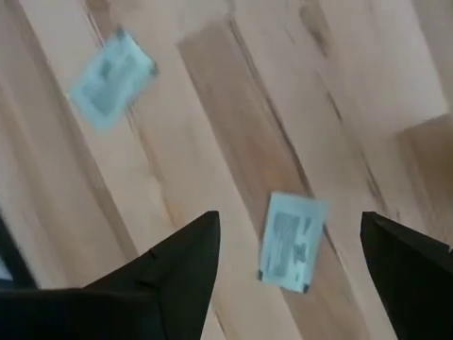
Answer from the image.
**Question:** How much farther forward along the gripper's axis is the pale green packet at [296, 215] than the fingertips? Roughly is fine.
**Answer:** 3 inches

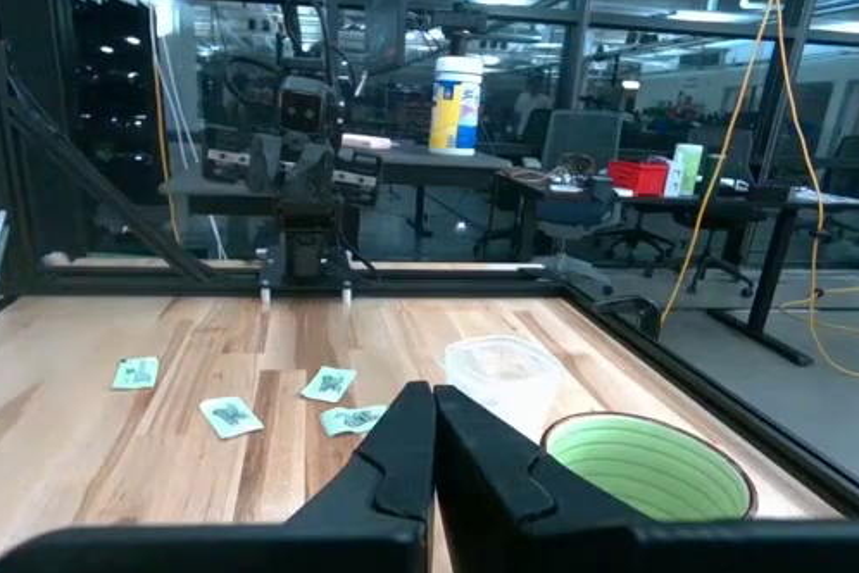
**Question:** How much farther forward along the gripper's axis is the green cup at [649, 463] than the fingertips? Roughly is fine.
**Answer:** 5 inches

